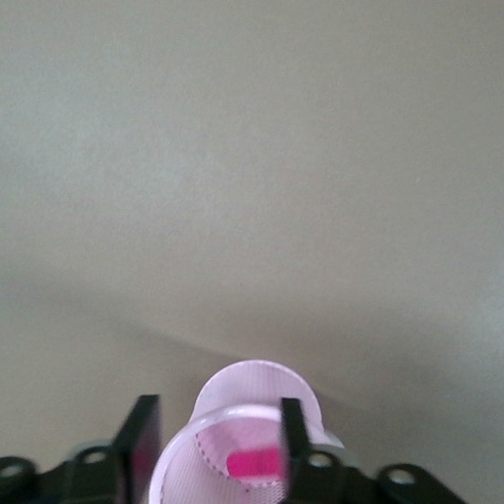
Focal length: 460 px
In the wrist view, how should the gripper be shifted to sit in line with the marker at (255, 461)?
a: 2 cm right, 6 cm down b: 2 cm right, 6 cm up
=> a
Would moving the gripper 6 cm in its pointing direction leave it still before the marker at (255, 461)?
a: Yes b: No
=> a
